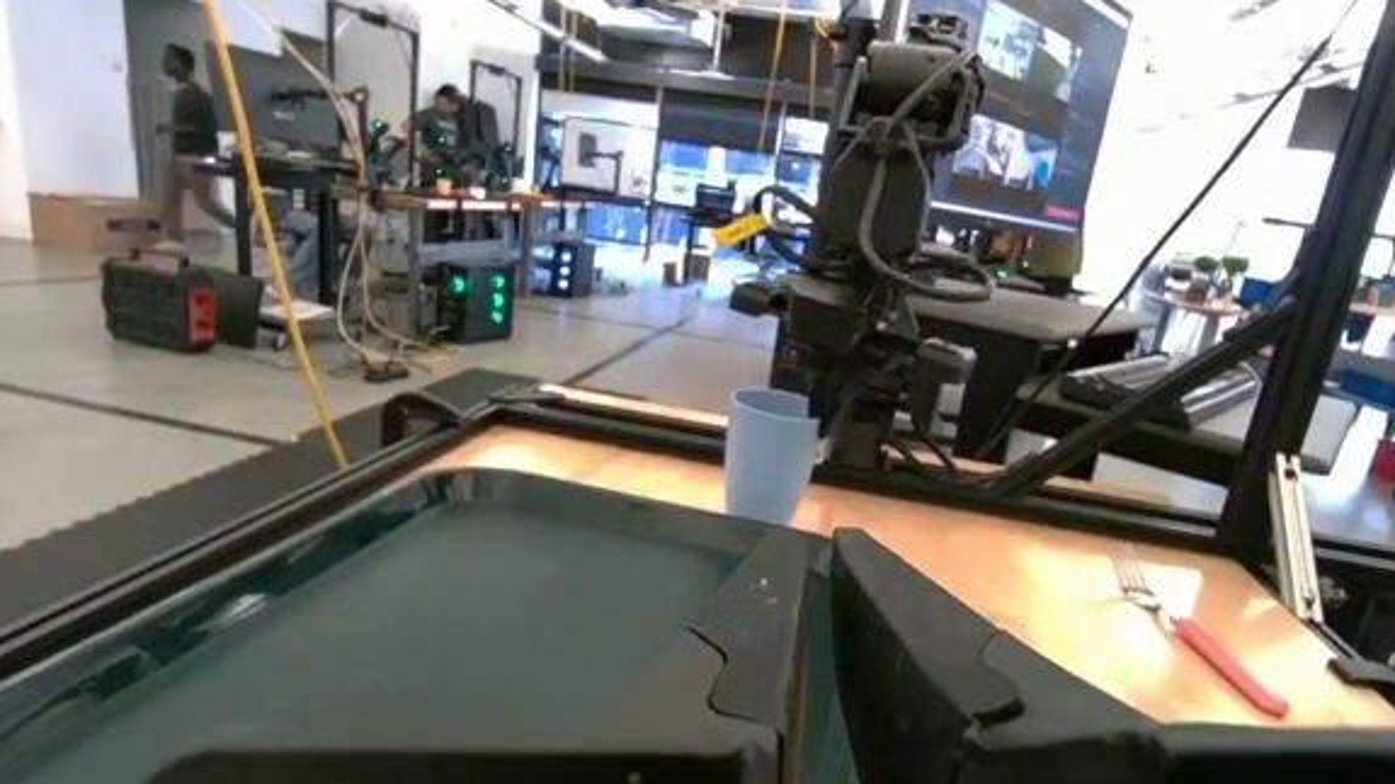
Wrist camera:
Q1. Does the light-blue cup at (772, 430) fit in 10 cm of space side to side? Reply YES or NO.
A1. YES

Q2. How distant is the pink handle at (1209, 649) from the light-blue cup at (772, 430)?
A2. 34.0 cm

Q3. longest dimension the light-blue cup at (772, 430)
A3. 10.4 cm

